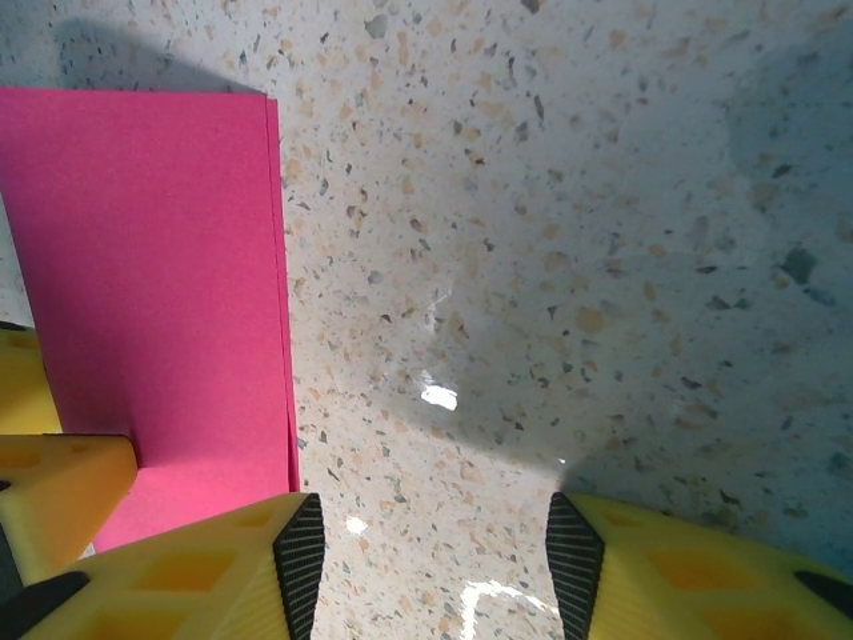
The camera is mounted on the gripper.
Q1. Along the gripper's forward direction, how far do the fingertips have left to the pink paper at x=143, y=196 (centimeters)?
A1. Around 5.9 cm to go.

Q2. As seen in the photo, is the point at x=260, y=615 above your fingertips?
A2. No.

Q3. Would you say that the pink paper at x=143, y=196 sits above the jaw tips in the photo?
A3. Yes.

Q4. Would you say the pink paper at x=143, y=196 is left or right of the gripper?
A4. I'd say left.

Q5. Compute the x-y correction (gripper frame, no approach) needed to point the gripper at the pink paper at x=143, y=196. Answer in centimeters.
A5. Move 7.1 cm to the left and 4.4 cm up.

